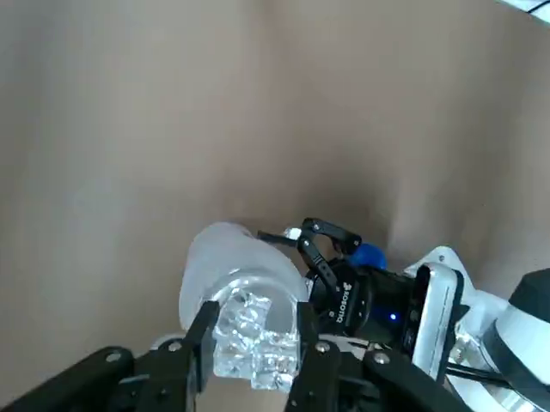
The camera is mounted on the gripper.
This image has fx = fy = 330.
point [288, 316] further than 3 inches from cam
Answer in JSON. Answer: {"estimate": true}
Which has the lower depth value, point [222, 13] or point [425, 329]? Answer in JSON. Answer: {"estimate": "point [425, 329]"}
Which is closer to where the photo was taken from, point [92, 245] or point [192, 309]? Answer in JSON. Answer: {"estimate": "point [192, 309]"}
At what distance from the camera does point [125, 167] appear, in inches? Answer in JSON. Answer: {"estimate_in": 15.3}
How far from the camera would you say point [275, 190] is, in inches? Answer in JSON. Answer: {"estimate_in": 16.8}
